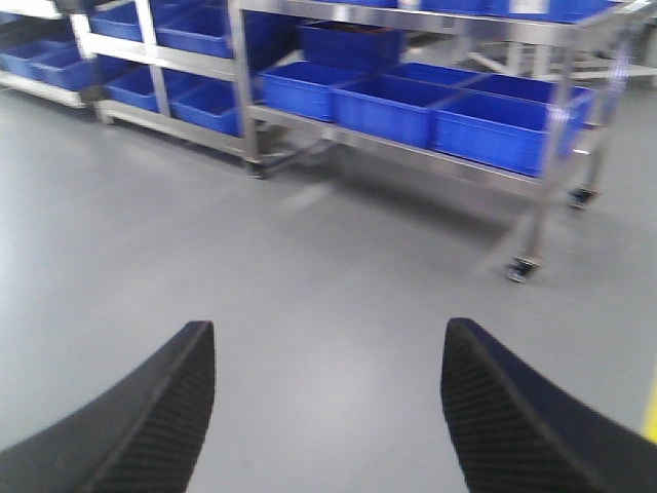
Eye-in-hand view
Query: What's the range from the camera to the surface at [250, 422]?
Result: The z-distance from the camera to the surface at [250, 422] is 117 centimeters.
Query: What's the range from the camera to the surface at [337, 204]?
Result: The z-distance from the camera to the surface at [337, 204] is 205 centimeters.
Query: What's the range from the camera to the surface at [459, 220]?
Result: The z-distance from the camera to the surface at [459, 220] is 194 centimeters.
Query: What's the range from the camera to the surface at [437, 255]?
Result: The z-distance from the camera to the surface at [437, 255] is 174 centimeters.
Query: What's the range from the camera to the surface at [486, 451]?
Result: The z-distance from the camera to the surface at [486, 451] is 10 centimeters.
